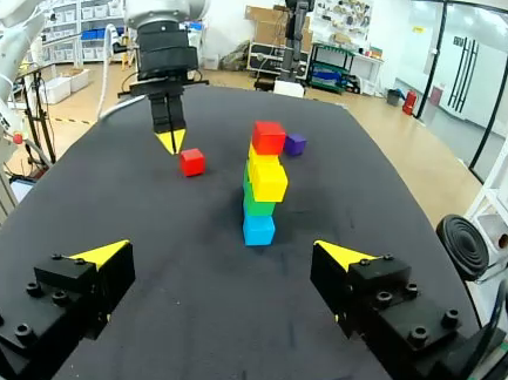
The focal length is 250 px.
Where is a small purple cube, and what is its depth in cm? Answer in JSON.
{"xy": [296, 143], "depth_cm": 46.0}
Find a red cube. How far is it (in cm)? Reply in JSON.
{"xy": [269, 134], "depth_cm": 27.3}
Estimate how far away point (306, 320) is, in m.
0.202
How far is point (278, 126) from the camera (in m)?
0.288
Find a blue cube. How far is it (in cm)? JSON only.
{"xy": [259, 230], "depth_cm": 27.2}
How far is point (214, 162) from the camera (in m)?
0.424
